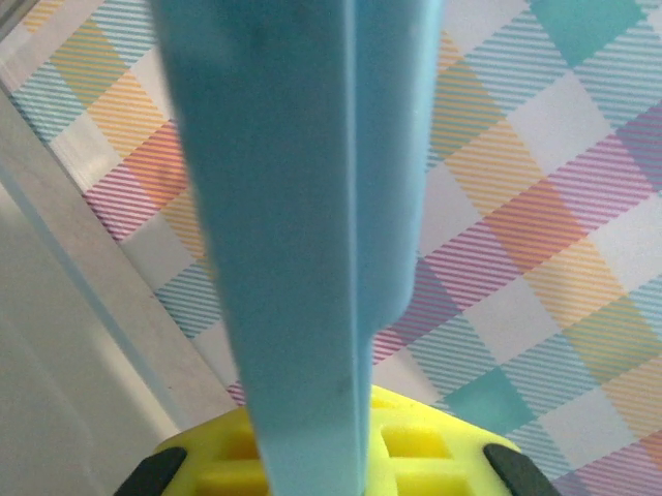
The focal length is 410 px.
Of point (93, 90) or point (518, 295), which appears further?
point (93, 90)

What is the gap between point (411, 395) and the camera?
55.6cm

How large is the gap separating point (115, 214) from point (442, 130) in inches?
18.25

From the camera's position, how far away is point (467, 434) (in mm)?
65

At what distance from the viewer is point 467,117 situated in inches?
19.34

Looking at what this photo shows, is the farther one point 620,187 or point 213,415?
point 213,415

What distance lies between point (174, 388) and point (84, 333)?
0.289m

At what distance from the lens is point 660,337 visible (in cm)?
49.5

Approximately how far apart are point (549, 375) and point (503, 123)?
327mm

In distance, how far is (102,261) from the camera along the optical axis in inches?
20.95

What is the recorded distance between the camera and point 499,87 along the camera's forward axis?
18.91 inches

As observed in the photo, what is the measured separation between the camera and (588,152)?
1.560 ft

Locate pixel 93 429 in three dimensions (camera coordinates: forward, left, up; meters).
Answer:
(0.251, 0.145, -0.113)

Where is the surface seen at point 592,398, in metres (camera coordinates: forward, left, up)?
(0.519, -0.343, -0.192)

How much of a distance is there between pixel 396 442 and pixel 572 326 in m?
0.534

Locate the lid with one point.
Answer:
(301, 207)

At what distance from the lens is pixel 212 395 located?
1.825ft
